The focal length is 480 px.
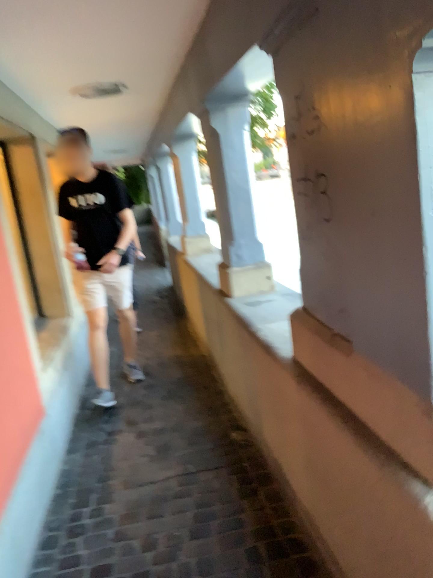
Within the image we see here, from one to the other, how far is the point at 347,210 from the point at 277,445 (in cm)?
119

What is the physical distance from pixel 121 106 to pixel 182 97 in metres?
1.12

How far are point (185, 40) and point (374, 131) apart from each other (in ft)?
6.22

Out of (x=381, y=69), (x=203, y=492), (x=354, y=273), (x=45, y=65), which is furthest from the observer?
(x=45, y=65)

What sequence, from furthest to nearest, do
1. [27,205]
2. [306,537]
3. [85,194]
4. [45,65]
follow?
1. [27,205]
2. [85,194]
3. [45,65]
4. [306,537]

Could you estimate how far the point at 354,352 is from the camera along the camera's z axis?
4.37ft

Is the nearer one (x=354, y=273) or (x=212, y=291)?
(x=354, y=273)

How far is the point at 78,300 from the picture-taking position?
3.34m

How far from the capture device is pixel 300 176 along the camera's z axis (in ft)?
4.98

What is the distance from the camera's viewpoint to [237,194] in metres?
2.80

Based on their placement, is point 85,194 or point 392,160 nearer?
point 392,160

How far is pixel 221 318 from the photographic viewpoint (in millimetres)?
3008

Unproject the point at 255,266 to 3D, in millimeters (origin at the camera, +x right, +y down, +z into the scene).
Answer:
(234, -96, 2873)

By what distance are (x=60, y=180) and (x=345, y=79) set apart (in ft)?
10.3

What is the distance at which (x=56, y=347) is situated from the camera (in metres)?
3.17

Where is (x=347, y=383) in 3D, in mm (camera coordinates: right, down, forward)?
(369, 283, 1355)

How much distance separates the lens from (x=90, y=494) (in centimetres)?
228

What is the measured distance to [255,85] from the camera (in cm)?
240

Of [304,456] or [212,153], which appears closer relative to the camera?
[304,456]

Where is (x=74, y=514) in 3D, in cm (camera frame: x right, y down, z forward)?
(-63, 103, 215)

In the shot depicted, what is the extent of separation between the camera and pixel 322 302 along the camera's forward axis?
1.52m

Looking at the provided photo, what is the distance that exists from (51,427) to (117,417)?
568mm

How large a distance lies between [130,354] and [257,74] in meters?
2.38
